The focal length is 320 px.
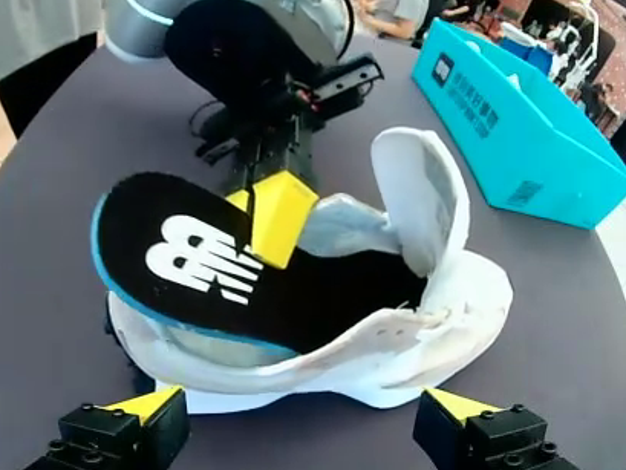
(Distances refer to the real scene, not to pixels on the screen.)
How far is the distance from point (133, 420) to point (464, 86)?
1.737 ft

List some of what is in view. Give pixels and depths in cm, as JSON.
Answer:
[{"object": "shoe", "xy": [436, 305], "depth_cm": 16.1}, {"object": "insole", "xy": [199, 268], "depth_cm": 11.7}]

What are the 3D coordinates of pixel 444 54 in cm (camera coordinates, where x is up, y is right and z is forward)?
(31.8, 22.4, 46.1)

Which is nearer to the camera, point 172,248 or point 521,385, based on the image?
point 172,248

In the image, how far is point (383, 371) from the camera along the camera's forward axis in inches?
6.76

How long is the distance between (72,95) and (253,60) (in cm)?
41.6

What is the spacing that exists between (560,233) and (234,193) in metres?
0.49

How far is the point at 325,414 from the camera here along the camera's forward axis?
0.645 feet

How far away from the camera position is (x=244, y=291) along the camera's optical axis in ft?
0.43

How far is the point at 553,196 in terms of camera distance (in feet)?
1.18

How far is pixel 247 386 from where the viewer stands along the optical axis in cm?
13.2

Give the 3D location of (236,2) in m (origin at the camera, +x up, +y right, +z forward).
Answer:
(0.124, -0.038, 0.134)

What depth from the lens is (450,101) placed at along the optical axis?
45.7 cm

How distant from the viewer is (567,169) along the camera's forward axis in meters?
0.32

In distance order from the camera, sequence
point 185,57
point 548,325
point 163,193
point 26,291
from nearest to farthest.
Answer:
point 163,193
point 185,57
point 26,291
point 548,325

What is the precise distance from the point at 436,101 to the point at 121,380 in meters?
0.57

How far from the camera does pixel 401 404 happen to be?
0.686ft

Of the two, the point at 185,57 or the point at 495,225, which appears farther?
the point at 495,225
